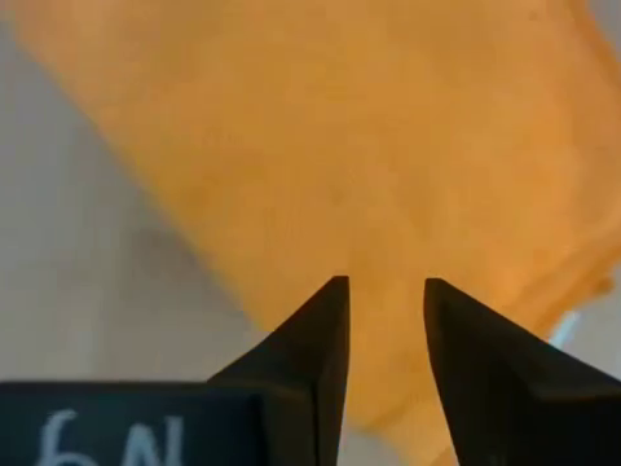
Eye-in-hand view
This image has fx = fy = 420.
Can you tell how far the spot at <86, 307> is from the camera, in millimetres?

~154 millimetres

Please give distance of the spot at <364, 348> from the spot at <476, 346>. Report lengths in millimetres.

~100 millimetres

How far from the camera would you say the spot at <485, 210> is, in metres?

~0.166 metres

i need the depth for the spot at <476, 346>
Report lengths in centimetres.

~7.1 centimetres

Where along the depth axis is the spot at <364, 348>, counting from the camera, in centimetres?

~16.8 centimetres

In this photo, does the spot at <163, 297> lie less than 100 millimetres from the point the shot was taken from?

No

